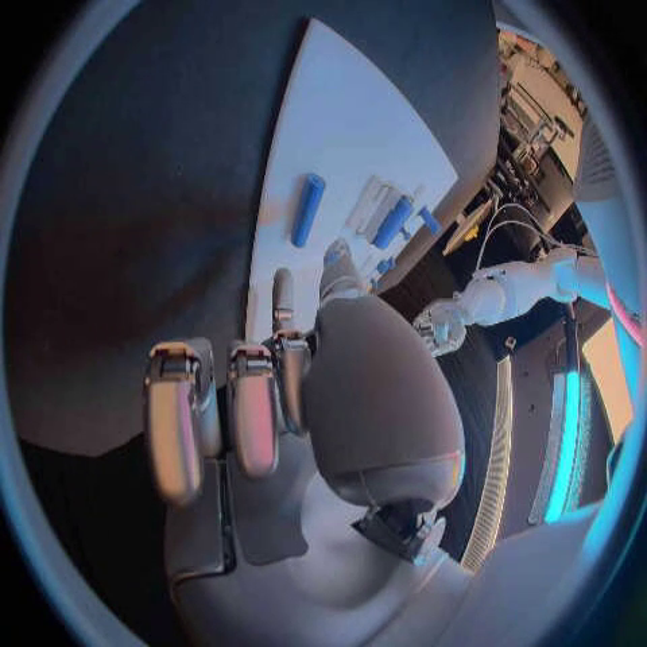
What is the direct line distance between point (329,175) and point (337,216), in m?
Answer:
0.046 metres
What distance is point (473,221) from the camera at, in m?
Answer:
1.129 metres
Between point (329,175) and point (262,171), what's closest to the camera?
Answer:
point (262,171)
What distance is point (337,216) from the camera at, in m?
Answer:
0.169 metres
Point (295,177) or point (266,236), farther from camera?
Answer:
point (266,236)
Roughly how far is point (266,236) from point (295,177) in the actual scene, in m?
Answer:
0.044 metres
